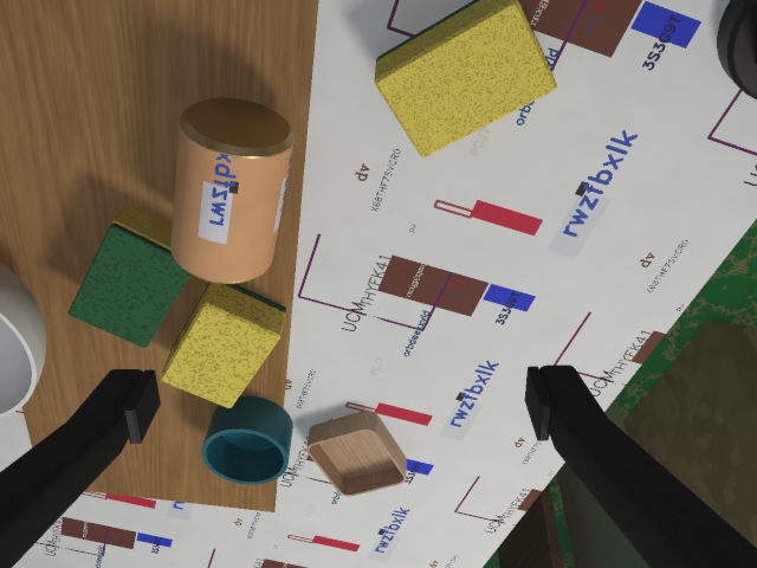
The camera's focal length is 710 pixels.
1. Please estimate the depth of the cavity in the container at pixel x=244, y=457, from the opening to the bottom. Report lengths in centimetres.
roughly 3.7 centimeters
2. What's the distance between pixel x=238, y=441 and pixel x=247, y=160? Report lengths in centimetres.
roughly 36.3 centimeters
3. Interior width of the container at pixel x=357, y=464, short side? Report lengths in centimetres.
roughly 6.9 centimeters
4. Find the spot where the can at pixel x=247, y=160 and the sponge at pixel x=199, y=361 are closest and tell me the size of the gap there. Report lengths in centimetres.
roughly 5.0 centimeters
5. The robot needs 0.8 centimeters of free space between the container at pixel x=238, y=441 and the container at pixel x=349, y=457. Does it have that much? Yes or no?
yes
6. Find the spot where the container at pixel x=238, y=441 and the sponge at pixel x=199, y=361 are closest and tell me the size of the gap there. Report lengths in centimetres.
roughly 2.2 centimeters
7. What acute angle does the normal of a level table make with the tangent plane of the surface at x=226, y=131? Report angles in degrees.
roughly 0°
